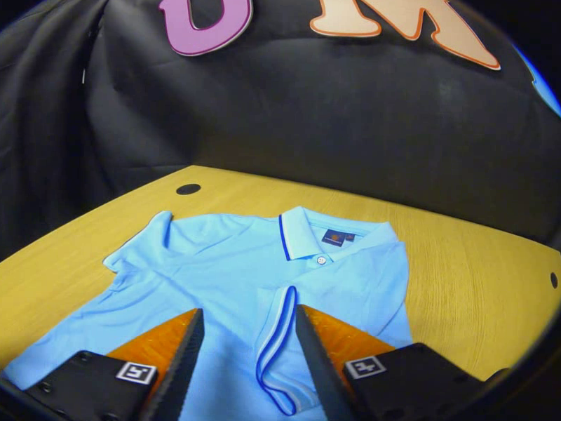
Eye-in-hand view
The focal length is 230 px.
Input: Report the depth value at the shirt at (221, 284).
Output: About 9.0 in.
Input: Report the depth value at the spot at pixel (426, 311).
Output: About 7.3 in.
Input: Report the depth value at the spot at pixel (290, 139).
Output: About 16.5 in.
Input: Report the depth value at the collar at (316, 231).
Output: About 12.5 in.
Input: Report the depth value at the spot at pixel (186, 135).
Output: About 19.7 in.
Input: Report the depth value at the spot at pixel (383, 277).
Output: About 8.7 in.
